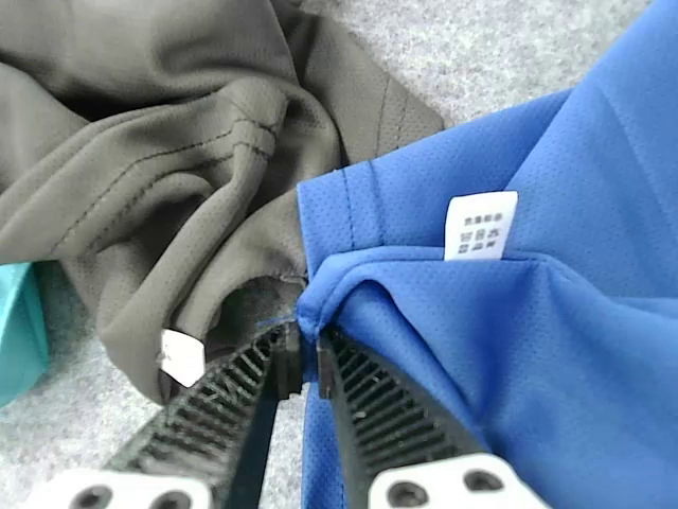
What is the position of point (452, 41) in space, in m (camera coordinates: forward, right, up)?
(0.139, 0.036, 0.060)

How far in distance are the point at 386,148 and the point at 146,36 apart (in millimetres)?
66

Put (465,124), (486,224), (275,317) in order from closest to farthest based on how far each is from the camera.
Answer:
(486,224)
(465,124)
(275,317)

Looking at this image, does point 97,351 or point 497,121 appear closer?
point 497,121

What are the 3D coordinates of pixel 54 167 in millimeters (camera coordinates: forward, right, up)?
(114, -64, 19)

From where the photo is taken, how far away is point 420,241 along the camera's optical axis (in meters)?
0.113

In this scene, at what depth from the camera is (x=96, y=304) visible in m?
0.127

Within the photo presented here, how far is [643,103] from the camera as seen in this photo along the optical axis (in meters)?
0.114

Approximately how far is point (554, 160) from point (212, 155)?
87 mm

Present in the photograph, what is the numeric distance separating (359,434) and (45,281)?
0.418 feet

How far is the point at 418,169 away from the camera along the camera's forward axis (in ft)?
0.370

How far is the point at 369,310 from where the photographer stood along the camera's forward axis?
11.0 centimetres

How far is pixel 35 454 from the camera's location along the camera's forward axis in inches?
6.04

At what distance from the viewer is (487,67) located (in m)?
0.136

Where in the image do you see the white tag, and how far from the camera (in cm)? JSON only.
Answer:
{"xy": [481, 224], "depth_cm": 9.5}

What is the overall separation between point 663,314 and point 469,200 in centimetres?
5.4

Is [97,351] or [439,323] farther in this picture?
[97,351]

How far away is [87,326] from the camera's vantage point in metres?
0.153
